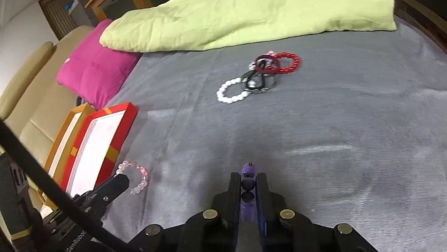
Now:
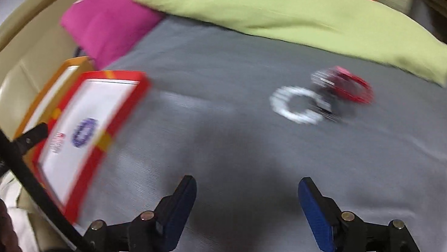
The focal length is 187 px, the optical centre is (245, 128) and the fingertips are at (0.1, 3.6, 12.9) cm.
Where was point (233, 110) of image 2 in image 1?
[192, 109]
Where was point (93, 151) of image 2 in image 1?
[105, 166]
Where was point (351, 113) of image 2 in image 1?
[276, 82]
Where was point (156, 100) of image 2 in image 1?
[142, 119]
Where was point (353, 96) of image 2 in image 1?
[276, 70]
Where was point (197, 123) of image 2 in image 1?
[169, 125]
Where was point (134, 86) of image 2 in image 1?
[126, 114]
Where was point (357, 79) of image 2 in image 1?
[282, 55]
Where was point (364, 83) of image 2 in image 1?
[290, 55]
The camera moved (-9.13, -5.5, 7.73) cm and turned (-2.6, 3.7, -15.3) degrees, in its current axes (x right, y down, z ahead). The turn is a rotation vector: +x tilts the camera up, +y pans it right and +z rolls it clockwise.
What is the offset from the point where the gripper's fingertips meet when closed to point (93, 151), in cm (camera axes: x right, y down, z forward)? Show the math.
Match in image 1: (105, 166)
Lens distortion: too large to triangulate
Estimated depth ≈ 18.9 cm
Right of the camera ≈ -20.5 cm
Down from the camera ≈ 3.1 cm
From the fingertips = (right, down, depth) - fingertips = (-20.5, 3.1, 18.9) - (0.1, 3.6, 12.9) = (-20.6, -0.5, 6.0) cm
Would closing now pinch that exact spot? no
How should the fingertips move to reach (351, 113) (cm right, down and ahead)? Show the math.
Match in image 1: (276, 82)
Lens distortion: too large to triangulate
Estimated depth ≈ 23.2 cm
Right of the camera ≈ 14.9 cm
Down from the camera ≈ -2.2 cm
From the fingertips = (right, down, depth) - fingertips = (14.9, -2.2, 23.2) - (0.1, 3.6, 12.9) = (14.8, -5.8, 10.3) cm
Would closing now pinch that exact spot? no
